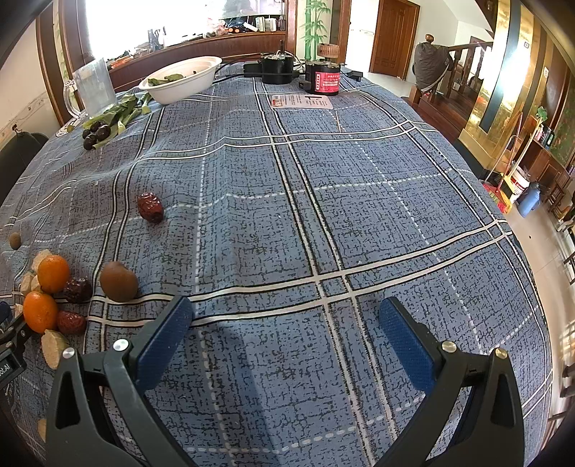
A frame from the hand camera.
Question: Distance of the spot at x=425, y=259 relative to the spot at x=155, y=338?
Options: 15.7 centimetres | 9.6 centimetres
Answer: 15.7 centimetres

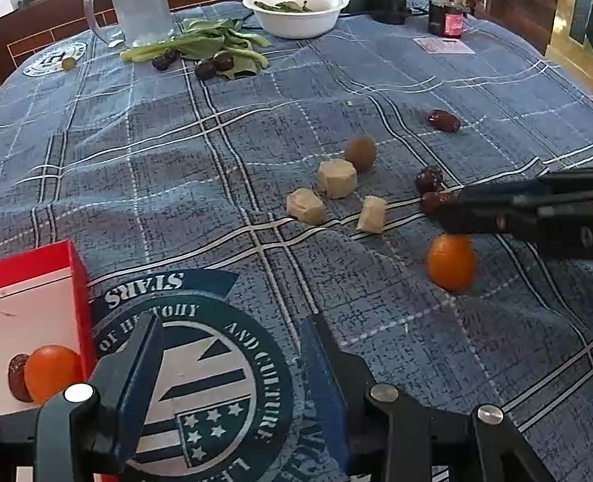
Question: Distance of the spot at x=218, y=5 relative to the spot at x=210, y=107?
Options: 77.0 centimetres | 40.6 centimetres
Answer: 40.6 centimetres

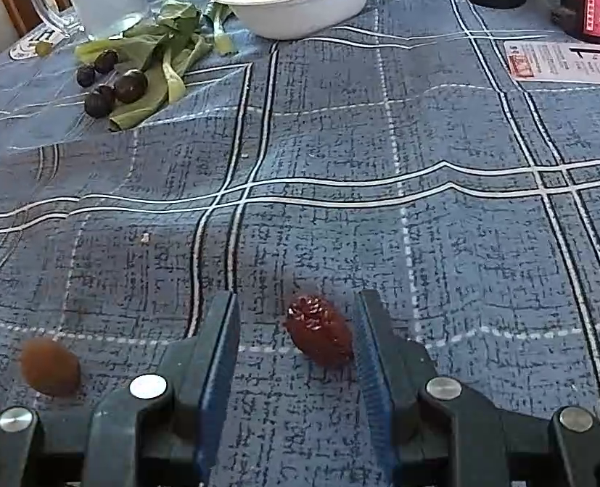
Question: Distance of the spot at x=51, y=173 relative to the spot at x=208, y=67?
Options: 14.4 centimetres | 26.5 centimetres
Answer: 14.4 centimetres

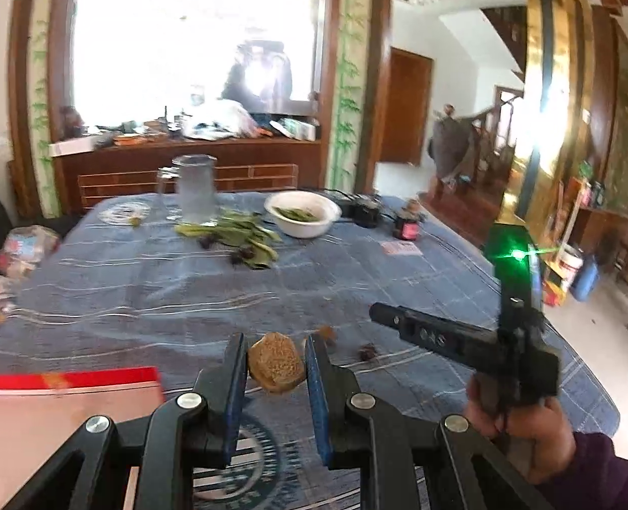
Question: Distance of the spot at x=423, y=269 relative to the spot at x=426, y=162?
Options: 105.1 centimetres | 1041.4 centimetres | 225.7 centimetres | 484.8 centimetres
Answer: 484.8 centimetres

